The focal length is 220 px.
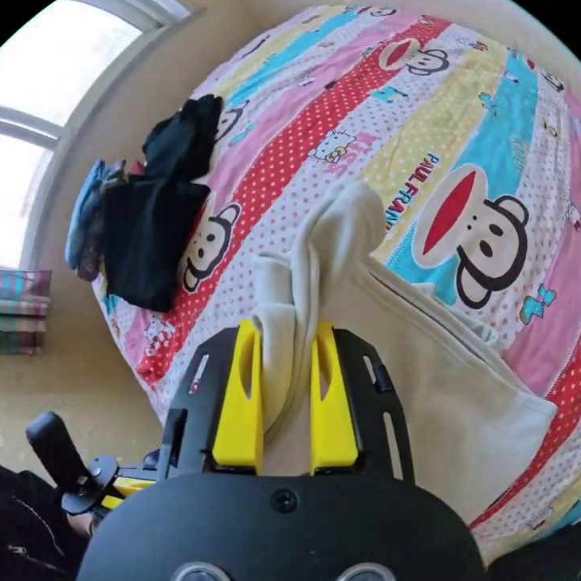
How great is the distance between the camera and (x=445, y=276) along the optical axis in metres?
0.262

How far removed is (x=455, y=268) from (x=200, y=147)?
23.92 inches

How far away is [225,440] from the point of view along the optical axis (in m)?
0.056

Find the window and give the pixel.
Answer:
(5, 154)

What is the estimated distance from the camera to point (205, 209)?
0.473 meters

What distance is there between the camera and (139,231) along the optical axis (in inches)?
18.10

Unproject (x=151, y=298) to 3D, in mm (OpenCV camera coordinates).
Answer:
(-315, 8, 449)

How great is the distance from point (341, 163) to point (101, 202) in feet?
1.934

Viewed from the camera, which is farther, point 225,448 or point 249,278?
point 249,278

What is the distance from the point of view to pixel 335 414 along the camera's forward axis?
0.065 metres

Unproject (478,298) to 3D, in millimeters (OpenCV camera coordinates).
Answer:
(254, 0, 239)

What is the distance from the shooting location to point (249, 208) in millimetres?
416

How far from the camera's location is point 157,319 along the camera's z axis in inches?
19.02

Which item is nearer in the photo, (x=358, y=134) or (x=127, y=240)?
(x=358, y=134)

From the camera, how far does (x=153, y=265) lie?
444 mm

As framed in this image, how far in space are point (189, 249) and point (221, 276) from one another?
13.2 cm

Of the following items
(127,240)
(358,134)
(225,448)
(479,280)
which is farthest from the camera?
(127,240)

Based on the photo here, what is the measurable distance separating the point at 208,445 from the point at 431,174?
1.352 feet
